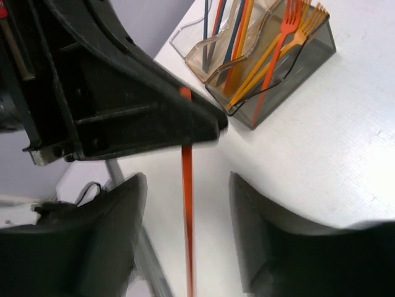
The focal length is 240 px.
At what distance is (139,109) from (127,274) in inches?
3.25

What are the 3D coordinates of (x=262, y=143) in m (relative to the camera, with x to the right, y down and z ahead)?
(0.093, -0.013, 0.346)

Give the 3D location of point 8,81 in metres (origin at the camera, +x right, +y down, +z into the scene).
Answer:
(-0.098, -0.037, 0.124)

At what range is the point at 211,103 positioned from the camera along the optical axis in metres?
0.137

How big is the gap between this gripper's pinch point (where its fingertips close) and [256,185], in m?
0.206

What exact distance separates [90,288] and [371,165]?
28.5 cm

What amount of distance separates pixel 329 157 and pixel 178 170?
248 mm

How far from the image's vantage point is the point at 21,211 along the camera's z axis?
1.256 feet

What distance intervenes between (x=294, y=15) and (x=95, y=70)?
0.890ft

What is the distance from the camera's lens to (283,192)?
0.307 metres

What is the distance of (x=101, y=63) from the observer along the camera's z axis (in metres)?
0.129

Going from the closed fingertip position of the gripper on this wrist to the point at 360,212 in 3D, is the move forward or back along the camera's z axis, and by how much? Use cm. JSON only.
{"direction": "forward", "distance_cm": 10.1}

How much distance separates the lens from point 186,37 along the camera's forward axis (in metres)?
0.542

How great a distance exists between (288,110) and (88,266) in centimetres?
32.1

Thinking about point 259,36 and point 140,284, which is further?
point 140,284

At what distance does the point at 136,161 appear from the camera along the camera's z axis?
1.738 ft

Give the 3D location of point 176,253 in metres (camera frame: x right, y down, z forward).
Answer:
(-0.035, 0.164, 0.390)

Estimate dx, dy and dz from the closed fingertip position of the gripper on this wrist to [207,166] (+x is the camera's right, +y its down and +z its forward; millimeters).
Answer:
(22, 7, 249)

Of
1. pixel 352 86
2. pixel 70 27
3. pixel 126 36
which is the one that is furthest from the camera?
pixel 352 86

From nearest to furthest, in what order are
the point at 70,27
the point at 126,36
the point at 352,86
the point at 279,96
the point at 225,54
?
the point at 70,27, the point at 126,36, the point at 352,86, the point at 279,96, the point at 225,54

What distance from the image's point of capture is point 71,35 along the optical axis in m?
0.125

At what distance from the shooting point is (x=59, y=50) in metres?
0.125

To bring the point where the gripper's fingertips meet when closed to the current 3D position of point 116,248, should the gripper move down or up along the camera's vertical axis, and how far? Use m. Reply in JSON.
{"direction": "down", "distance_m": 0.022}

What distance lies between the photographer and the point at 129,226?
0.113 metres

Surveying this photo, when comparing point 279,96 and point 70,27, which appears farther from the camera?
point 279,96

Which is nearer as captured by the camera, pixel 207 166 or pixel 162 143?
pixel 162 143

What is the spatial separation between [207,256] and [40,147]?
28.8cm
